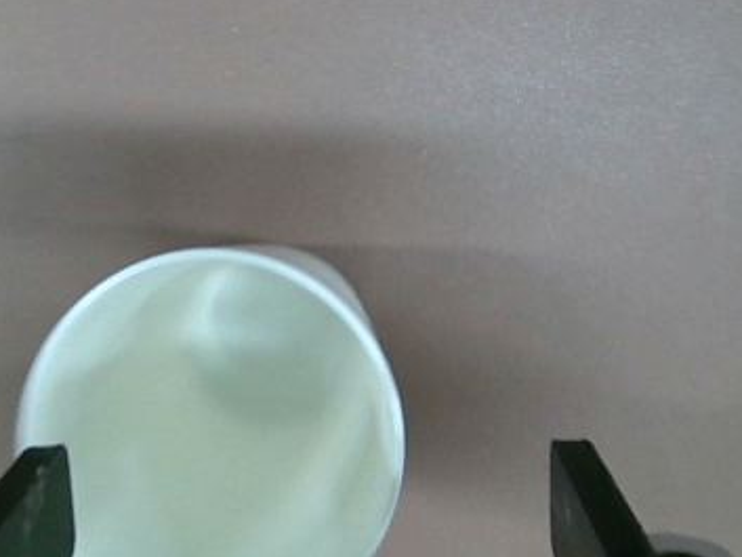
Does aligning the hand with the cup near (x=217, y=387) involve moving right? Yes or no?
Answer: no
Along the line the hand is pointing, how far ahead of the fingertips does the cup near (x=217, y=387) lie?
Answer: 6.7 centimeters forward.
